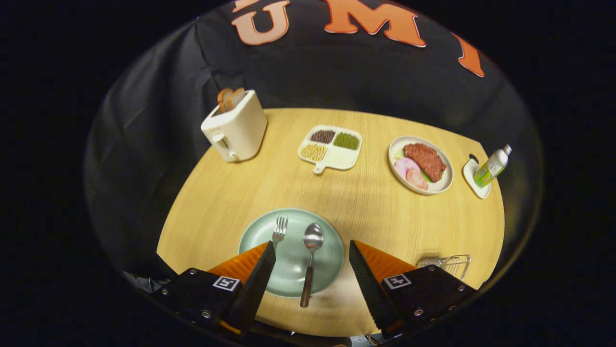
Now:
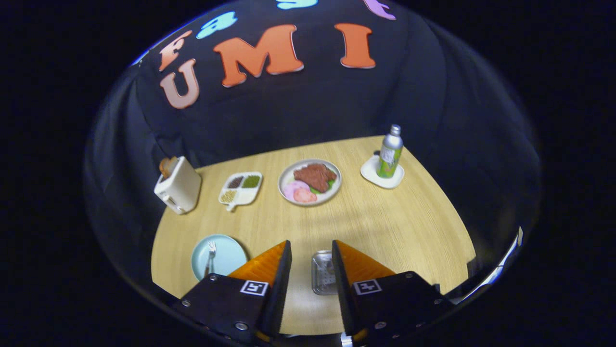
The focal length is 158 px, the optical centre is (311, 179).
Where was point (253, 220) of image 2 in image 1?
[350, 194]
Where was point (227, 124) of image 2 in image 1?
[317, 68]
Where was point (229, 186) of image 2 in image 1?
[313, 138]
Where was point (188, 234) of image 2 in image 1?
[237, 193]
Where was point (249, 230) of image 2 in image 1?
[343, 206]
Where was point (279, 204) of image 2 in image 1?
[385, 180]
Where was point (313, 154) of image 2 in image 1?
[415, 132]
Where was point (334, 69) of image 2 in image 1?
[451, 63]
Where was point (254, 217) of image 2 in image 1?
[351, 190]
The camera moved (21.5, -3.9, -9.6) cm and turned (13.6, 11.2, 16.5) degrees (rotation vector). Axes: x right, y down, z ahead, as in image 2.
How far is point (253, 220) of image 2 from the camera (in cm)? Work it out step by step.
Match in image 1: (350, 194)
Lens distortion: too large to triangulate
Depth by eye ~ 43.8 cm
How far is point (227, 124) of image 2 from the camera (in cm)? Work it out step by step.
Match in image 1: (317, 68)
Lens distortion: too large to triangulate
Depth by eye ~ 67.2 cm
